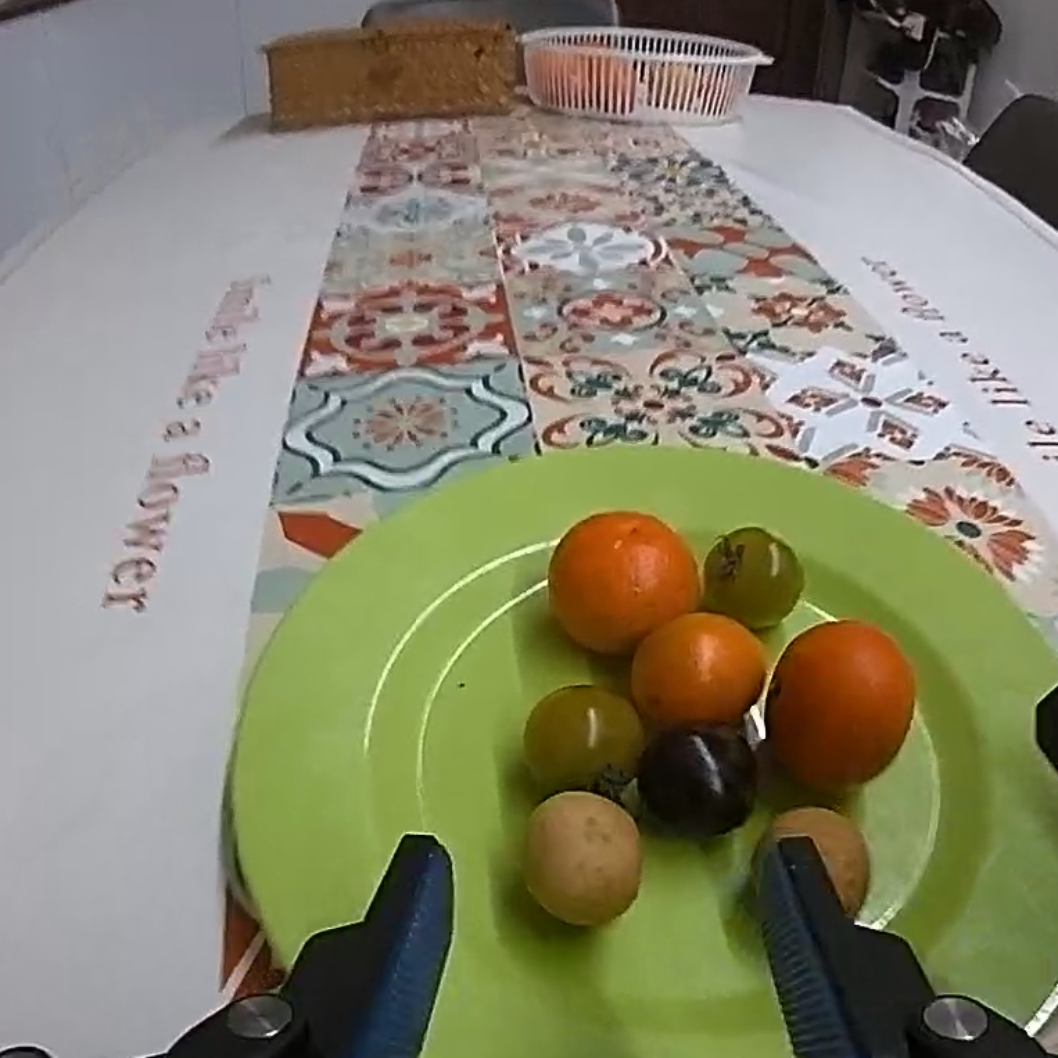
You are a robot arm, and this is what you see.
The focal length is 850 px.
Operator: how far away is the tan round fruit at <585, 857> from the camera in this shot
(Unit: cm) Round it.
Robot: Close to 16 centimeters.
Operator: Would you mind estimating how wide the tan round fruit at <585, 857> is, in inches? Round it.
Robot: About 1 inch, judging by the image.
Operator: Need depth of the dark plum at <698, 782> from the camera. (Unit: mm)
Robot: 183 millimeters or so.
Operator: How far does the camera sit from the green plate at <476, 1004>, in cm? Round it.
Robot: Looks like 16 centimeters.
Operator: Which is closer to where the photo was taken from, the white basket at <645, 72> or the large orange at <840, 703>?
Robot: Closer: the large orange
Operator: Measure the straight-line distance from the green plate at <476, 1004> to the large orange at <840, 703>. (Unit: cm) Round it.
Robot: About 10 centimeters.
